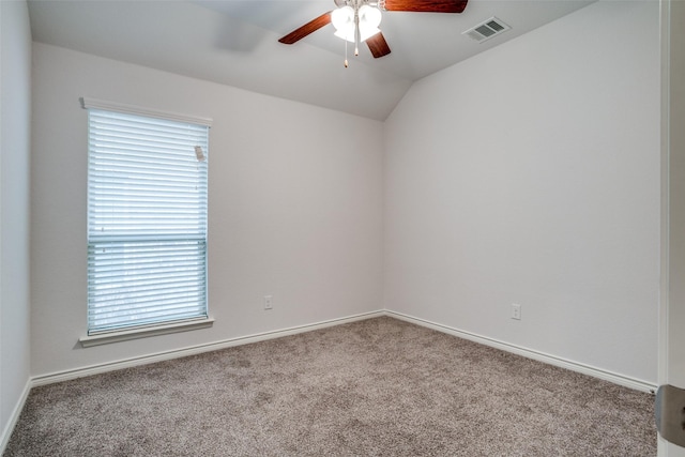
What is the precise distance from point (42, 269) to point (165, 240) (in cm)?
79

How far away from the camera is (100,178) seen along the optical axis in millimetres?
2545

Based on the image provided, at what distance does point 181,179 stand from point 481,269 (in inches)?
110

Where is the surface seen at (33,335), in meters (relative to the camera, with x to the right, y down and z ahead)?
(-2.12, 0.73, 2.31)

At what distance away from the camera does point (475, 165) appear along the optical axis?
320cm

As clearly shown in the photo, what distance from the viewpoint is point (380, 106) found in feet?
12.9

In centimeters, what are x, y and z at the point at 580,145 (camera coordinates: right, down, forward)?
(177, -62, 250)

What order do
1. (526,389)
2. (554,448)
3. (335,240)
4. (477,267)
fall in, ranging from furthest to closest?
(335,240) > (477,267) > (526,389) > (554,448)

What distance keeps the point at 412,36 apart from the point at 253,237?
227 cm

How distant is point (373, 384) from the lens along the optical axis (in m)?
2.34

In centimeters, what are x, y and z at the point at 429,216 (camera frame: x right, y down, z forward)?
(94, -13, 362)

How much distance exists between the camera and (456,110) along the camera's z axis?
335 cm

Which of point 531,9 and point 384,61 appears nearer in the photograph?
point 531,9

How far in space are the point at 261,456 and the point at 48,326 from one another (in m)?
1.86

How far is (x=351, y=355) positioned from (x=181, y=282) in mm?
1590

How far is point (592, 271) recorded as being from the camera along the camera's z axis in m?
2.46

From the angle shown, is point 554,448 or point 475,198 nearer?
point 554,448

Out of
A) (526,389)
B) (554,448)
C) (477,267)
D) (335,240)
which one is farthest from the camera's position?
(335,240)

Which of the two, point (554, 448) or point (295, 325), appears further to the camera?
point (295, 325)

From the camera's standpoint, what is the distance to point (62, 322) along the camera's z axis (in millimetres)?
2398

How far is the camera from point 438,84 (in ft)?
11.5

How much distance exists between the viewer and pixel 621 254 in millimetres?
2316

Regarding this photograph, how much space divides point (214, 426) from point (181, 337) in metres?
1.21
